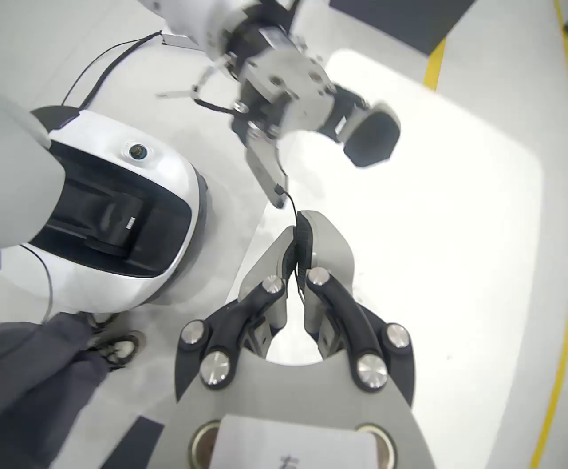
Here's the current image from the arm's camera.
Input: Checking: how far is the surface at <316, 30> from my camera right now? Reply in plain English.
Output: Close to 128.4 centimetres.
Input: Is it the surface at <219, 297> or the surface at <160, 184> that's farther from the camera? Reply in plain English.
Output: The surface at <219, 297>, by depth.
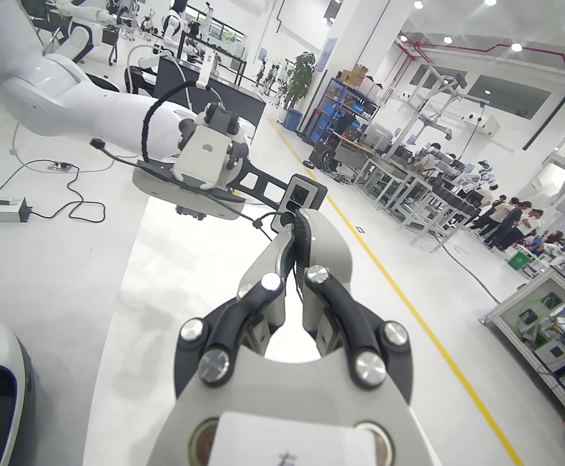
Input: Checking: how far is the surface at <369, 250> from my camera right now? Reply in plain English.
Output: Close to 261.9 centimetres.
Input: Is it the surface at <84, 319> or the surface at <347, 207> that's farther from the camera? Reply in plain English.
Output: The surface at <347, 207>, by depth.
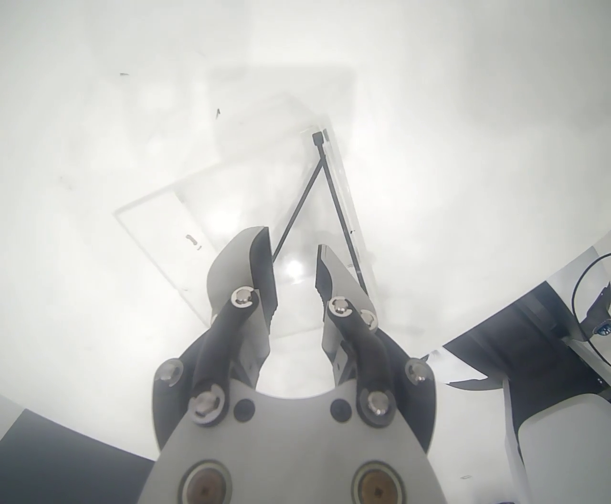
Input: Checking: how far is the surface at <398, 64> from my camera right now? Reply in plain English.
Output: Close to 9.8 centimetres.
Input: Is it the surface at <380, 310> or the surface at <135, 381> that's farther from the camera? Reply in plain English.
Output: The surface at <135, 381>, by depth.
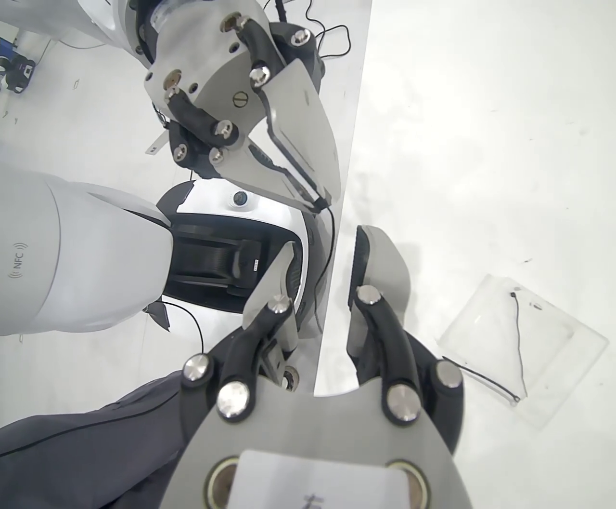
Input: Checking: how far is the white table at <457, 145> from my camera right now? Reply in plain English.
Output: Close to 24.7 centimetres.
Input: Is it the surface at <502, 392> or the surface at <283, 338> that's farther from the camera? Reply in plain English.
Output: The surface at <502, 392>, by depth.
